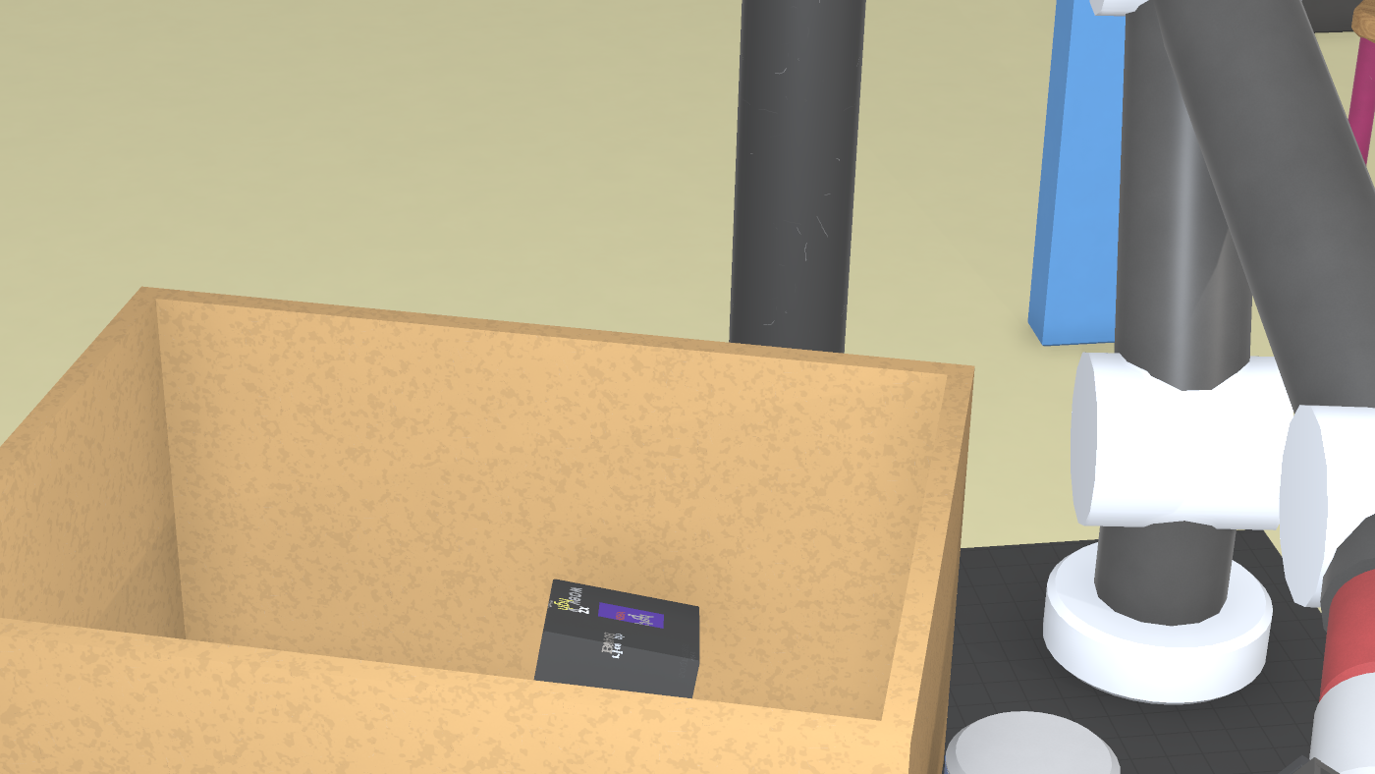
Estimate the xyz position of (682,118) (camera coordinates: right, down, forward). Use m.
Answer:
(-0.008, -0.399, 3.729)

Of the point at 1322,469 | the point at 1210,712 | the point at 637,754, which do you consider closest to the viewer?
the point at 637,754

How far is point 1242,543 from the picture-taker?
1.44 m

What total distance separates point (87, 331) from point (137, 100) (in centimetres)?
78.4

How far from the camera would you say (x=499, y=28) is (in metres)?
4.07

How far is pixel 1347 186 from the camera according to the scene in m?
1.15

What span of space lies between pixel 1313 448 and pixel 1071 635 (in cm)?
24.7

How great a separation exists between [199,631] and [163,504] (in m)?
0.08

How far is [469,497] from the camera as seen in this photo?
1.21 meters

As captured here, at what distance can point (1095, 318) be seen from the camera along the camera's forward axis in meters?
3.06

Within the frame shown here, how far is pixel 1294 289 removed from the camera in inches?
44.82

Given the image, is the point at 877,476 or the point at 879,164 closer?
the point at 877,476

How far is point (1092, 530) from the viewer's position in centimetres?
268.2

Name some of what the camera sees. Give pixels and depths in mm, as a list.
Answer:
- box (619,641): 1127 mm

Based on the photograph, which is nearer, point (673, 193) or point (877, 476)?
point (877, 476)

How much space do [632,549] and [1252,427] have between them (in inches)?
12.33

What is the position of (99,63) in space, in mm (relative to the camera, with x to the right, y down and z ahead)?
(-911, -501, 3892)

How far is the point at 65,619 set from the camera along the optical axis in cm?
112.3
